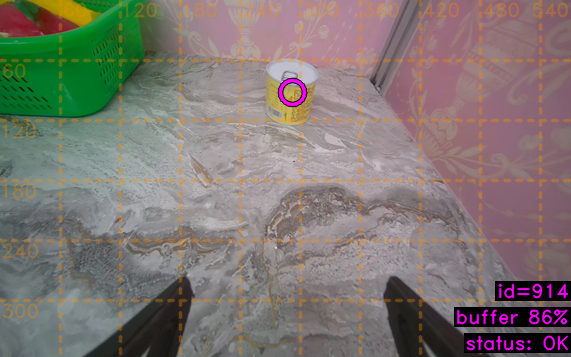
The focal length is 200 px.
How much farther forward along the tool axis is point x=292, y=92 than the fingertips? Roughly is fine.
around 23 centimetres

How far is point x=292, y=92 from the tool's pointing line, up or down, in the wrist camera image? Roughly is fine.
up 6 centimetres

